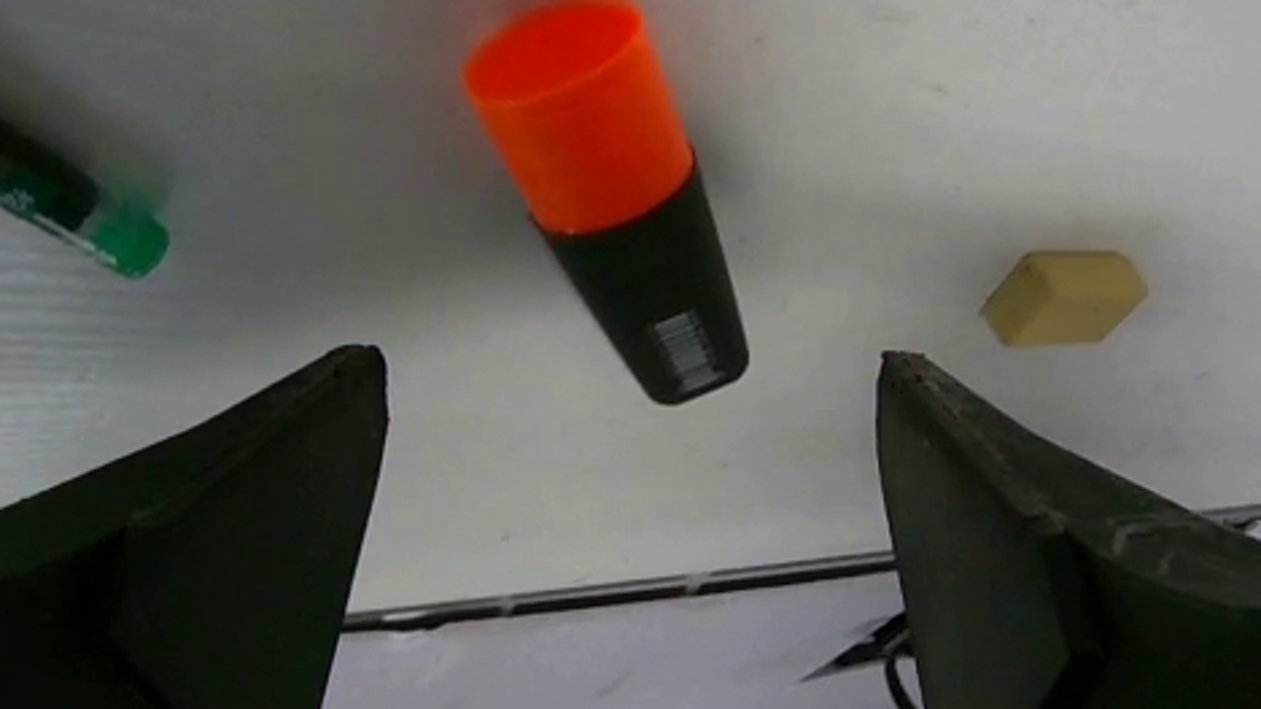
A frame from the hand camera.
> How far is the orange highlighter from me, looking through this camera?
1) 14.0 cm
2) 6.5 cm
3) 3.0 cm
1
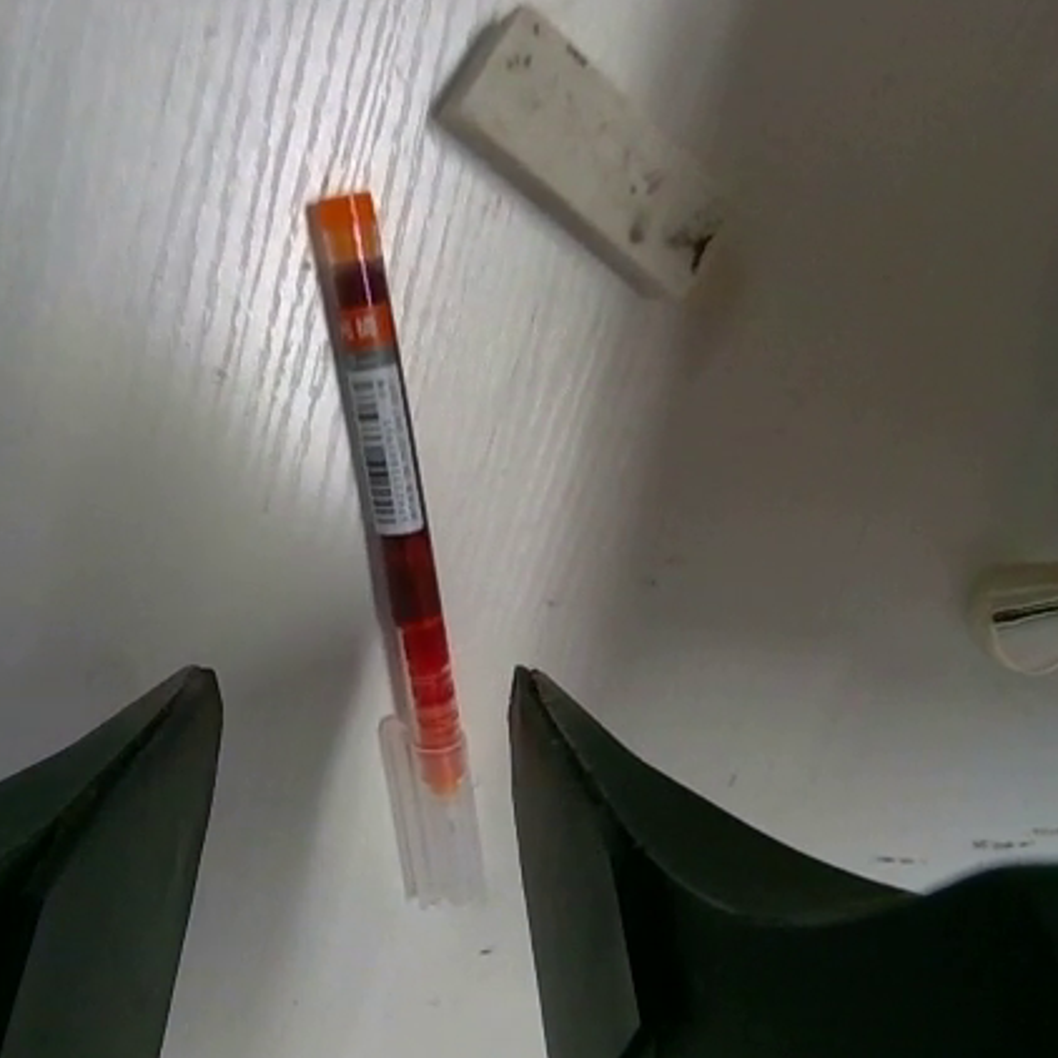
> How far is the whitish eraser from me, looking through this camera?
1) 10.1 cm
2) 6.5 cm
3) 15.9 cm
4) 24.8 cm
3
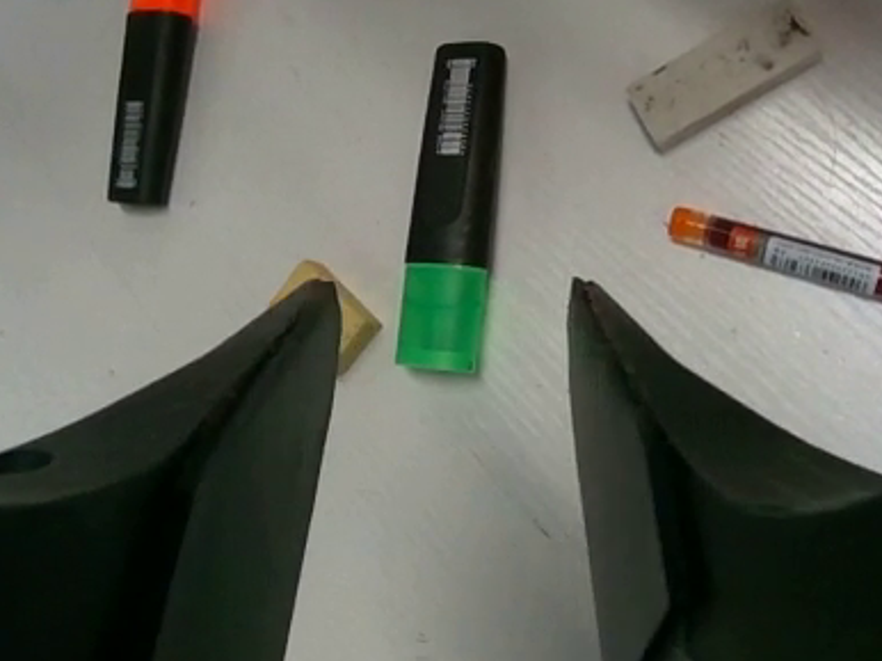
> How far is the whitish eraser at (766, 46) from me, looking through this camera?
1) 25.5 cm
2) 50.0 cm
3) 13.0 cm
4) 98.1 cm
1
